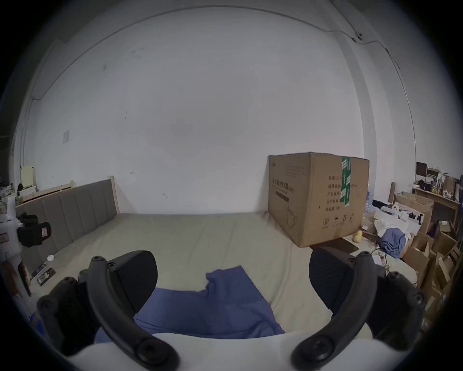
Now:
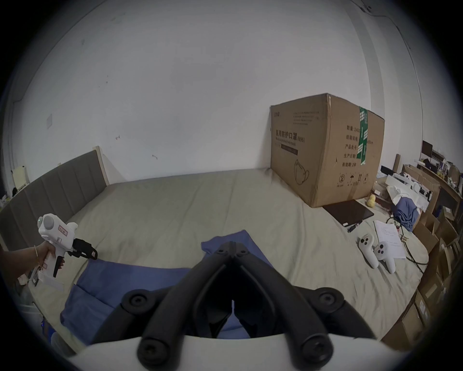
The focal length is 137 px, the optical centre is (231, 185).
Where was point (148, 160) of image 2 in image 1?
[159, 198]
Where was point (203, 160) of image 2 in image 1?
[208, 203]
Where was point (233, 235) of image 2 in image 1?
[231, 269]
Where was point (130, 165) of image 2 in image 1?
[142, 199]
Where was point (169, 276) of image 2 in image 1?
[179, 295]
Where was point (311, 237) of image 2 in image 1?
[294, 271]
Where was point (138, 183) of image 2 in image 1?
[148, 217]
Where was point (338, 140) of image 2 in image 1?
[320, 191]
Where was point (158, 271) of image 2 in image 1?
[170, 291]
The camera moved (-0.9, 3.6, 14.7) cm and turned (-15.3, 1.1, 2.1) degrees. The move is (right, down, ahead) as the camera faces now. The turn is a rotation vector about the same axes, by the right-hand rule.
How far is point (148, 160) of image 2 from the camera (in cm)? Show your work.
Same point in image 1: (159, 198)
Lens distortion: too large to triangulate
Estimated depth ≈ 97.1 cm
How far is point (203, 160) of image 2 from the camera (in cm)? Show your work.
Same point in image 1: (208, 203)
Lens distortion: small
With the camera's turn undone = (208, 203) rotated by (15.3, -1.1, -2.1) degrees = (205, 167)
Parallax in y = 167 − 160 = 7 px, too small to triangulate
Estimated depth ≈ 102.4 cm
